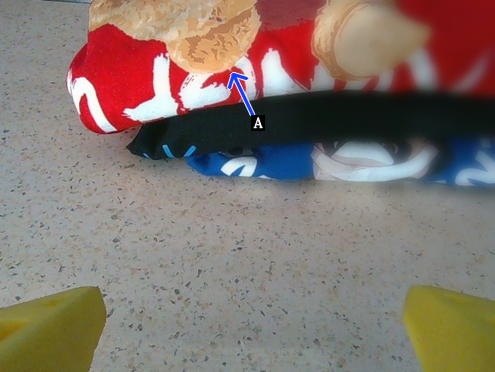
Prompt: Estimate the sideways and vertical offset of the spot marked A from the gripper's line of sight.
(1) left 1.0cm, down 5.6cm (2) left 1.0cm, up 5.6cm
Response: 2

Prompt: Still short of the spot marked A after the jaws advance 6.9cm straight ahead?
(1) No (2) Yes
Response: 2

